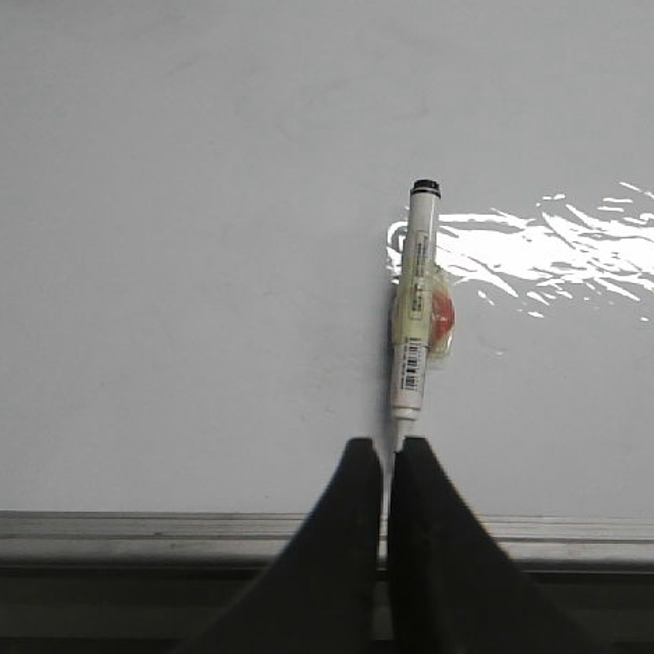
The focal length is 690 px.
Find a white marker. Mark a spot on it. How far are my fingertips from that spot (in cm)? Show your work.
Where the fingertips would meet: pixel (386, 486), depth ≈ 11.6 cm
White marker: pixel (410, 333), depth ≈ 30.3 cm
Forward = object depth − fingertip depth = 30.3 − 11.6 = 18.7 cm
Right of the fingertips ≈ 1.0 cm
Down from the fingertips ≈ -1.4 cm
Straight-line distance = √(forward² + right² + down²) = √(18.7² + 1.0² + (-1.4)²) = 18.8 cm
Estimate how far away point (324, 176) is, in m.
0.36
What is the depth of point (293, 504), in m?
0.29
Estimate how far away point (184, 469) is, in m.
0.30
